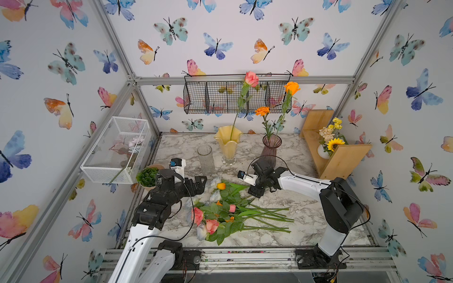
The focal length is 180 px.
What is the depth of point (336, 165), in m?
0.866
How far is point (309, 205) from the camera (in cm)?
91.3
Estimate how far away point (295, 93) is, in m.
0.865
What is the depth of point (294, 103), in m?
1.091
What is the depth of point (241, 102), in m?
0.889
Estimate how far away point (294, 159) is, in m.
1.100
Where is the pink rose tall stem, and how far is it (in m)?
(252, 79), 0.812 m
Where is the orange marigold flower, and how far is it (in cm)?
(262, 111), 84.3 cm
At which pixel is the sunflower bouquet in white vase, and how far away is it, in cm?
(329, 141), 83.7 cm
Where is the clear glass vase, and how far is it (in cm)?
(204, 151), 95.1 cm
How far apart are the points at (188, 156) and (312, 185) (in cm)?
78.5
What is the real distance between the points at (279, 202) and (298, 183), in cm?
36.7
